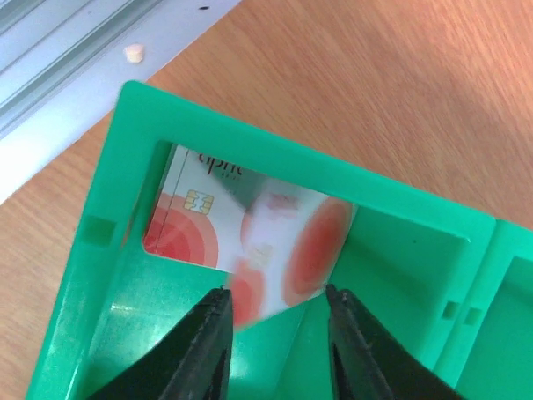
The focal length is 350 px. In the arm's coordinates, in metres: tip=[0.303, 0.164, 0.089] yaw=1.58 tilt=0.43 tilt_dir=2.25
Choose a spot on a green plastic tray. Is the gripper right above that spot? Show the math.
Green plastic tray: at (415, 249)
Going straight down, the gripper lands at: (234, 234)
Error right in the picture ~ 0.060 m
Error up in the picture ~ 0.003 m
Picture right, in the arm's axes = (cos(yaw), sin(yaw)) = (cos(1.58), sin(1.58)) = (-0.009, 1.000)
Picture up, in the arm's axes = (-sin(yaw), cos(yaw)) = (-1.000, -0.009)
Move = error right * picture right + error up * picture up = 0.060 * (-0.009, 1.000) + 0.003 * (-1.000, -0.009) = (-0.004, 0.060) m
Goal = tip + move = (0.303, 0.164) + (-0.004, 0.060) = (0.299, 0.224) m
Distance to move = sqrt((-0.004)**2 + 0.060**2) = 0.060 m
Lined up (within 0.02 m)? 0.060 >= 0.02, so no
